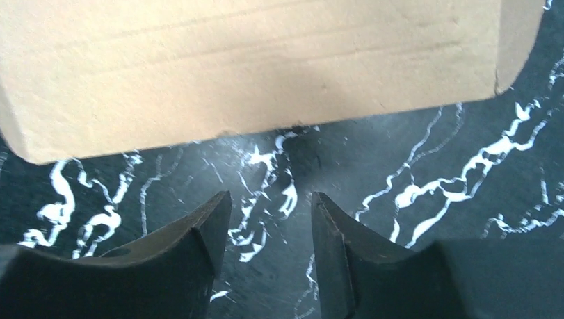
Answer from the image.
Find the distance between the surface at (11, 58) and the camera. Depth: 6.3 inches.
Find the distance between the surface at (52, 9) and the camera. Depth: 6.0 inches.
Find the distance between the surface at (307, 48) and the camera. Depth: 5.9 inches.
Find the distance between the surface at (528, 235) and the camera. Depth: 8.8 inches.
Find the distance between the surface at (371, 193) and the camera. Depth: 8.9 inches.
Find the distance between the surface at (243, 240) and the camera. Depth: 9.6 inches.
